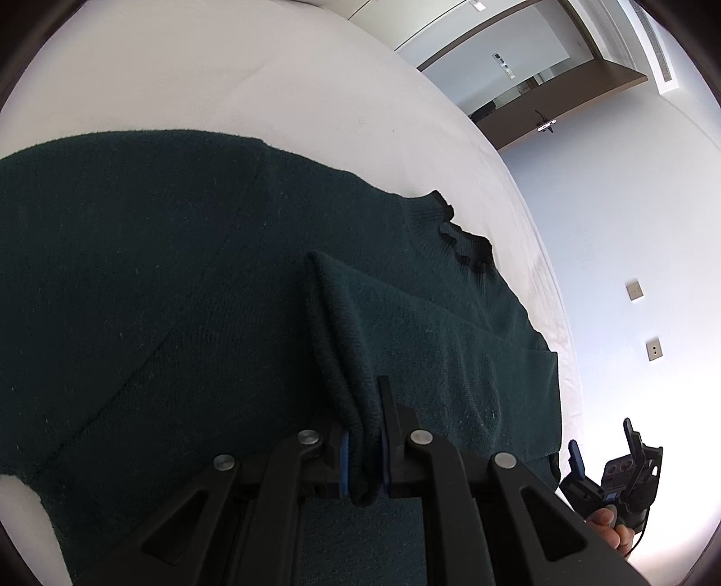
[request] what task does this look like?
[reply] Folding a garment
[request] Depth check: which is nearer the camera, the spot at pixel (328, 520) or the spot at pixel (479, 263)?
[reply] spot at pixel (328, 520)
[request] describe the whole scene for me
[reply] A dark green garment is spread on a white cloth-like surface, and black gripper jaws in the foreground hold a fold of it. A second black gripper, with a hand at it, is at the lower right. Behind are a pale wall with two small square plates and an open cabinet door near the top.
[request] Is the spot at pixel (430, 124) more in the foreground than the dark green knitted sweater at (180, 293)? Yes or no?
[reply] no
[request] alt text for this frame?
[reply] Wrist-camera view of a black gripper pinching a fold of a dark green garment on a white surface.
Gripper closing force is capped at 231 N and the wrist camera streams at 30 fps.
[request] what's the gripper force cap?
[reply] 231 N
